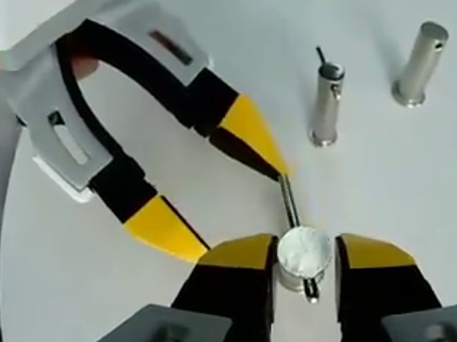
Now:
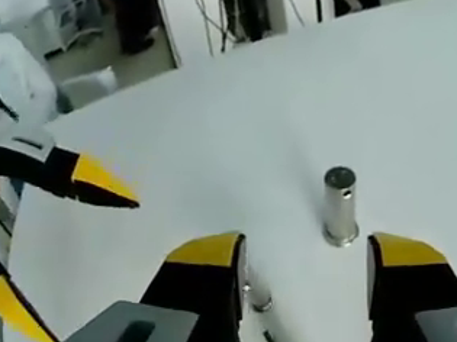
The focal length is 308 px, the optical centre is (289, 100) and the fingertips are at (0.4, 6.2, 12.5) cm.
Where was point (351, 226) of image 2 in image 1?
[420, 91]
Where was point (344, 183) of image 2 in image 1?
[438, 35]
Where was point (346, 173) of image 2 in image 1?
[438, 29]
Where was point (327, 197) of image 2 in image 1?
[415, 48]
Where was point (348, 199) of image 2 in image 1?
[437, 53]
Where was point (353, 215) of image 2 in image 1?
[428, 77]
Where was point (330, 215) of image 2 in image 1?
[405, 72]
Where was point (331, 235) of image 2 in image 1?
[401, 94]
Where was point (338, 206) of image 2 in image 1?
[423, 60]
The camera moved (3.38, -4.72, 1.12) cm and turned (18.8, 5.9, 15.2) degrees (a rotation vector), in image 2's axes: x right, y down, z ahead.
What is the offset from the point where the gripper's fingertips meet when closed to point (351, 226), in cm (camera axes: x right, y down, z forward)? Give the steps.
Match in image 1: (420, 91)
Lens distortion: too large to triangulate
Estimated depth ≈ 19.5 cm
Right of the camera ≈ 4.3 cm
Down from the camera ≈ 8.7 cm
From the fingertips = (right, down, depth) − fingertips = (4.3, 8.7, 19.5) − (0.4, 6.2, 12.5) = (3.9, 2.5, 7.0) cm
Between the fingers? no
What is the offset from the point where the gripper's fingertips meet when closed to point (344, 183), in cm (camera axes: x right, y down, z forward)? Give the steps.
Match in image 1: (438, 35)
Lens distortion: too large to triangulate
Estimated depth ≈ 17.2 cm
Right of the camera ≈ 3.2 cm
Down from the camera ≈ 4.8 cm
From the fingertips = (right, down, depth) − fingertips = (3.2, 4.8, 17.2) − (0.4, 6.2, 12.5) = (2.8, -1.4, 4.7) cm
Between the fingers? no
